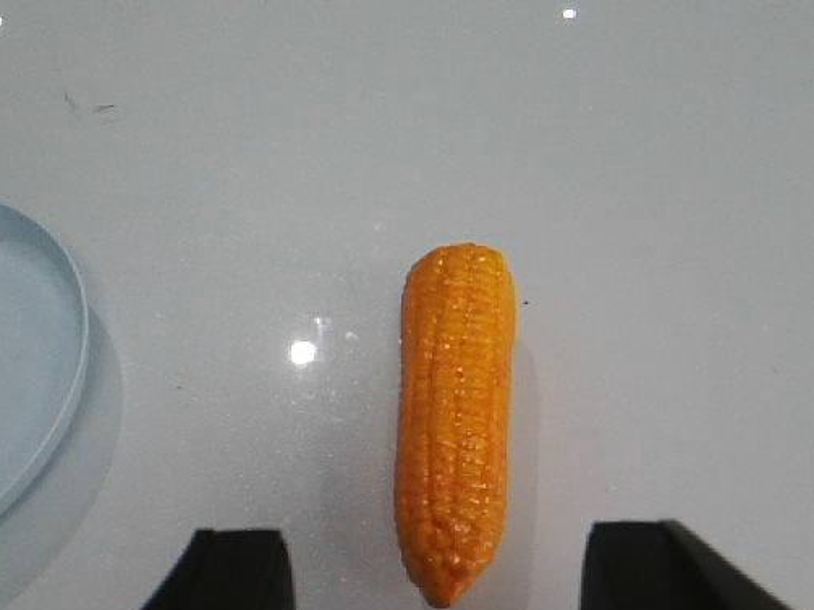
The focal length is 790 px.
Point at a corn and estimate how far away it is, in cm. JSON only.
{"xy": [458, 418], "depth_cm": 27.1}
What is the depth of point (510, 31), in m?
0.42
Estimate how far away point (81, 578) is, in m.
0.29
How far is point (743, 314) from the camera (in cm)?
33.0
